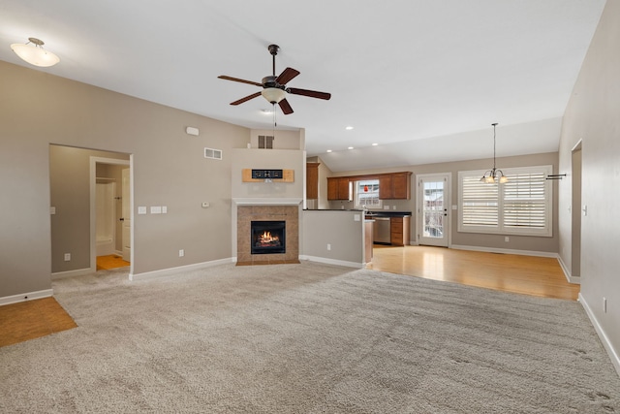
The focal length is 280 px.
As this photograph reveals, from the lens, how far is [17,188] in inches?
142

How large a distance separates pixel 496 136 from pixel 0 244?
30.2 feet

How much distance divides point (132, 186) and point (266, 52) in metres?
3.16

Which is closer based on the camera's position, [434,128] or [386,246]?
[434,128]

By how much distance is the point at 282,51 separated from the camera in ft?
10.6

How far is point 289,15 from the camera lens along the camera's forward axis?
2.59 m

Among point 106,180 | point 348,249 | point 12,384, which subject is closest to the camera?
point 12,384

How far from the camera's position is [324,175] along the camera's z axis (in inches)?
406

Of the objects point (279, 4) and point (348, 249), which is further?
point (348, 249)

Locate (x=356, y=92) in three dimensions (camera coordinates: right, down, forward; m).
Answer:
(0.73, -1.81, 4.41)

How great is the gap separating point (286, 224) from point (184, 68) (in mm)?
3658

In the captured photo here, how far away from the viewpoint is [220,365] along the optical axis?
217cm

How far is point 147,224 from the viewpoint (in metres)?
4.79

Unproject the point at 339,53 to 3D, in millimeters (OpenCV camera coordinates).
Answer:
(348, -1803, 3273)

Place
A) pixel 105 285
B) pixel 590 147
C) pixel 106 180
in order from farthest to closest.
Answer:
pixel 106 180 → pixel 105 285 → pixel 590 147

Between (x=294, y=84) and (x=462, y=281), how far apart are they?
414 cm

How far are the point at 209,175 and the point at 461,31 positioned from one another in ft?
15.6

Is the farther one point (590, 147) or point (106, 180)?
point (106, 180)

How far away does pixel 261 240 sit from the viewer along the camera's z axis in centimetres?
631

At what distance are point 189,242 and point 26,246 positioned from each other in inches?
87.6

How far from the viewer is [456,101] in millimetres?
4688

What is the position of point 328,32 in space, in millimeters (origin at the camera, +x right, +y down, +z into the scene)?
(195, -1795, 2861)

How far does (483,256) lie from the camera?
274 inches
